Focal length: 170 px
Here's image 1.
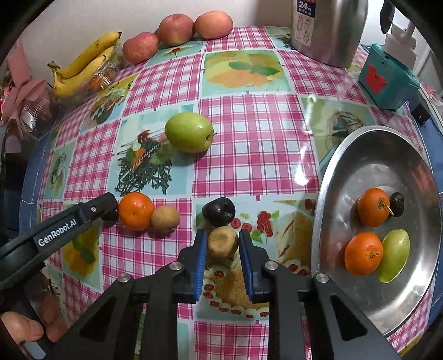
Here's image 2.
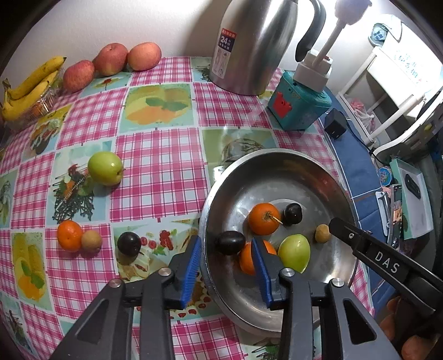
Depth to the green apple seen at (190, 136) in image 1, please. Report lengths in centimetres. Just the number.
14.0
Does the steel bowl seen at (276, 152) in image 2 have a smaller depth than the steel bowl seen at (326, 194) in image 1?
No.
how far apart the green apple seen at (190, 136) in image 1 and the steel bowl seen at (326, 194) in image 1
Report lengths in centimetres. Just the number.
12.0
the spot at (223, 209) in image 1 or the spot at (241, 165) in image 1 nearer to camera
spot at (223, 209) in image 1
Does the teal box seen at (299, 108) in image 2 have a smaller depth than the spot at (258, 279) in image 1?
No.
